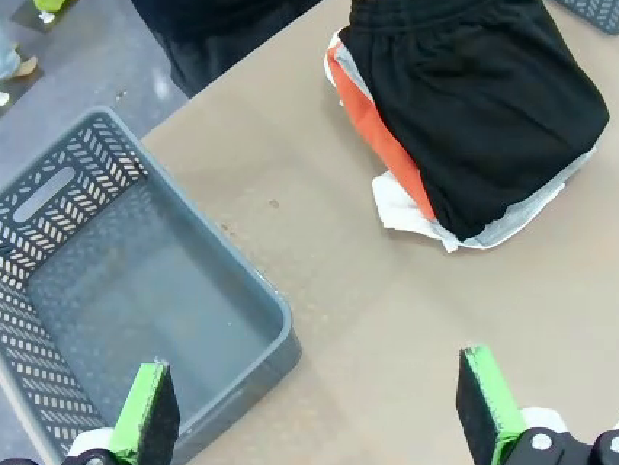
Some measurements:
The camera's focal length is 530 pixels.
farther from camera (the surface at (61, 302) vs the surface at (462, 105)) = the surface at (61, 302)
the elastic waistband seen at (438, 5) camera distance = 42 cm
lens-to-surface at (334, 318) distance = 50 cm
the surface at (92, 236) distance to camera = 57 cm
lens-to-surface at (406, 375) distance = 47 cm
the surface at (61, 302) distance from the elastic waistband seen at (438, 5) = 49 cm
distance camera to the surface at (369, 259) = 51 cm
